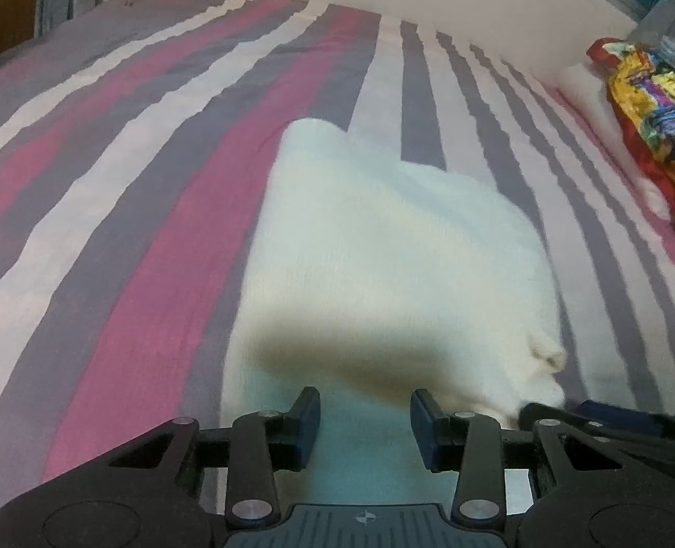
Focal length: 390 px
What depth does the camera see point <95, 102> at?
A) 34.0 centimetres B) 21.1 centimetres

A

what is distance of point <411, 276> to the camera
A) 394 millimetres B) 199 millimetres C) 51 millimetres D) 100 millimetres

B

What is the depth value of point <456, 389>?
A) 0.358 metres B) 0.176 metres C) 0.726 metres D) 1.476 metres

B

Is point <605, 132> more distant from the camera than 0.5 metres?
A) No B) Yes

B

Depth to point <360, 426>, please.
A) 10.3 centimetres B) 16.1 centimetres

B

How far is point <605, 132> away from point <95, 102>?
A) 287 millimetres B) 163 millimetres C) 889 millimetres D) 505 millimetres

C

